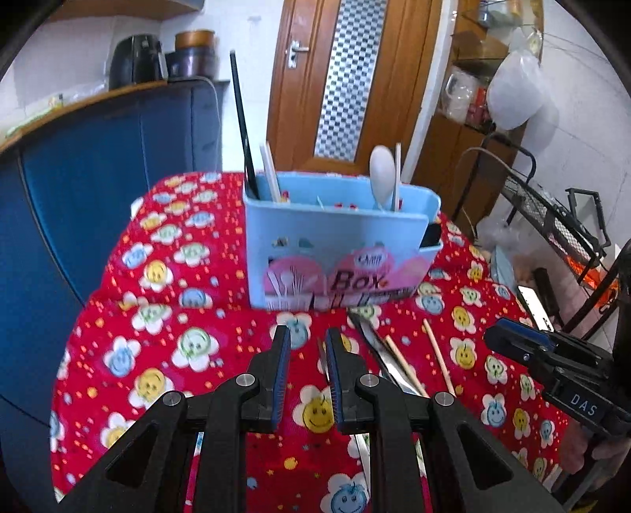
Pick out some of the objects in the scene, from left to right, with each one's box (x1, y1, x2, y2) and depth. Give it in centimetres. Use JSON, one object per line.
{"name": "light blue plastic box", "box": [243, 172, 442, 311], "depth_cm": 18.2}
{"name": "spoon", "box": [280, 270, 293, 296], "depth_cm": 19.6}
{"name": "silver metal knife", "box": [348, 312, 421, 396], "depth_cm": 18.4}
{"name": "spoon", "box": [370, 145, 396, 209], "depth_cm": 20.8}
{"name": "wooden chopstick", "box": [385, 335, 429, 398], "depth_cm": 20.6}
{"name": "white plastic bag", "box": [476, 216, 520, 255], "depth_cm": 47.8}

